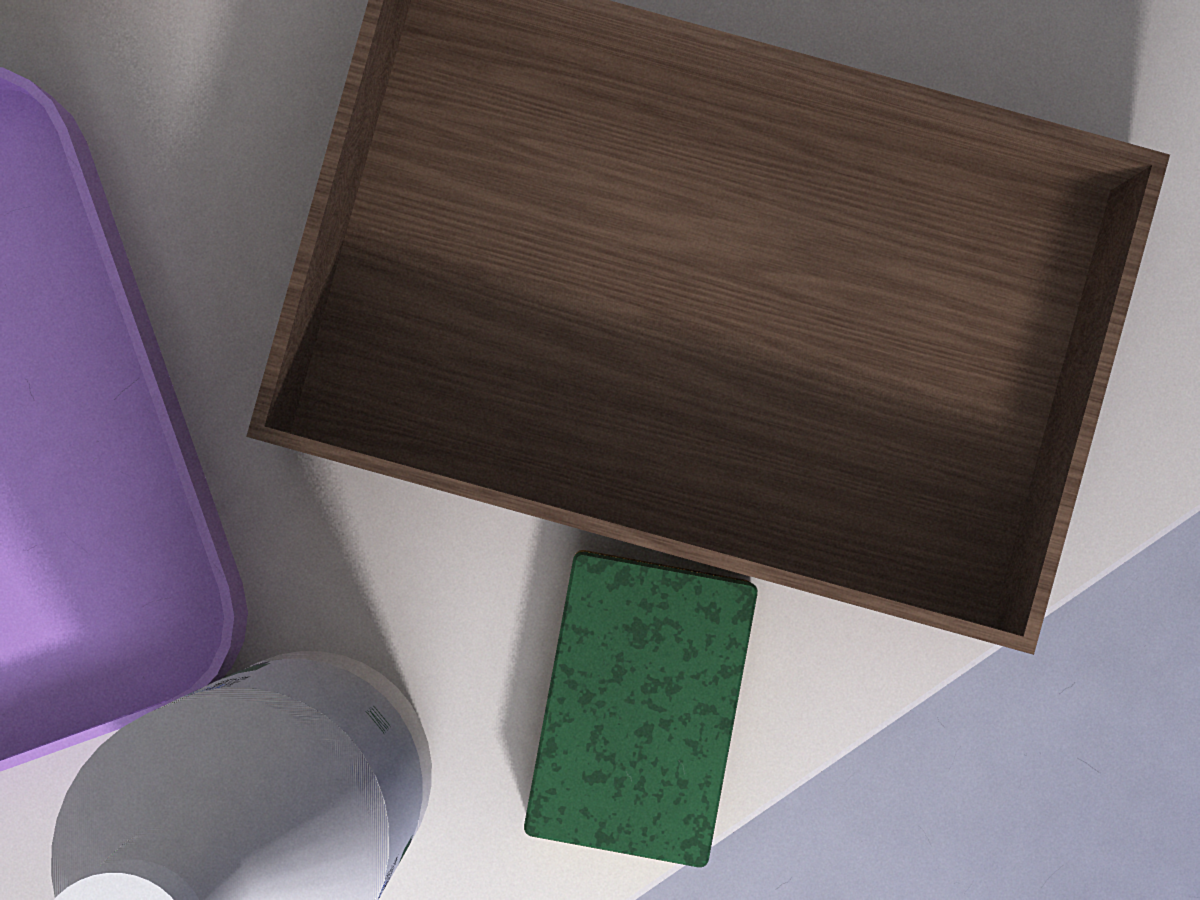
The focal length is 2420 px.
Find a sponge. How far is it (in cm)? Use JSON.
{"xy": [641, 708], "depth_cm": 72.3}
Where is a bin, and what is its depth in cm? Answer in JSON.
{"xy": [713, 302], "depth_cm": 75.3}
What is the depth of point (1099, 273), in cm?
73.2
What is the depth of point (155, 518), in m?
0.752
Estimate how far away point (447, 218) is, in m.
0.753
